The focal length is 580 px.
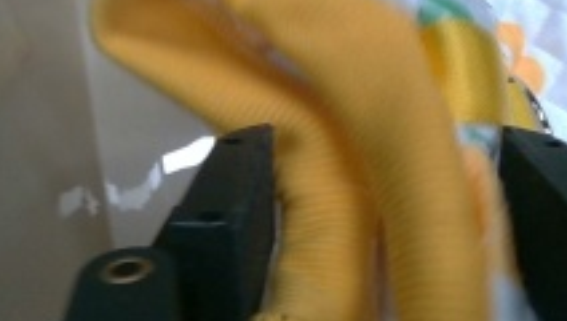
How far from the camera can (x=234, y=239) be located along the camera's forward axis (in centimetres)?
7.3

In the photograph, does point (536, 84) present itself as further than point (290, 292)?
Yes

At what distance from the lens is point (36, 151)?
0.141 m

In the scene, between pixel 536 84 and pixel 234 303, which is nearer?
pixel 234 303

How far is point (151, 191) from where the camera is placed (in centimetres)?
17.3

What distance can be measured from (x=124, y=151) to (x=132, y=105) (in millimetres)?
15

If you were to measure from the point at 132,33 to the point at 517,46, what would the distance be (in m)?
0.096

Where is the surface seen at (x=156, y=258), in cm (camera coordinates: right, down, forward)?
(-1.5, 1.2, 7.1)

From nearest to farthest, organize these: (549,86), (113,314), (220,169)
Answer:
(113,314), (220,169), (549,86)

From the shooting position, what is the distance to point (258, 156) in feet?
0.296

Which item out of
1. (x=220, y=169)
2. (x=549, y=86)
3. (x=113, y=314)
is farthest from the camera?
(x=549, y=86)

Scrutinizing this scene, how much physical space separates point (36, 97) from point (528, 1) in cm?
12.8

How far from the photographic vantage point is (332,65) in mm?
96

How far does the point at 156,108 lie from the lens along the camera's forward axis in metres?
0.181

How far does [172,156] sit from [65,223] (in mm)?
39

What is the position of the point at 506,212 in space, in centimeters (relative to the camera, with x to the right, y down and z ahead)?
(3.5, 0.8, 8.9)

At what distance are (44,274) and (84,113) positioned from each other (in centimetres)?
6.2

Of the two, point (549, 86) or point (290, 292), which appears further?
point (549, 86)

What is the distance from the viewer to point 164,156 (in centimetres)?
17.6

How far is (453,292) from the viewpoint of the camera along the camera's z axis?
8.0 cm

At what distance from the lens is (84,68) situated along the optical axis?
0.183 m

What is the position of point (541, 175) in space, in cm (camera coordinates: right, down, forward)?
(3.6, 0.2, 7.9)
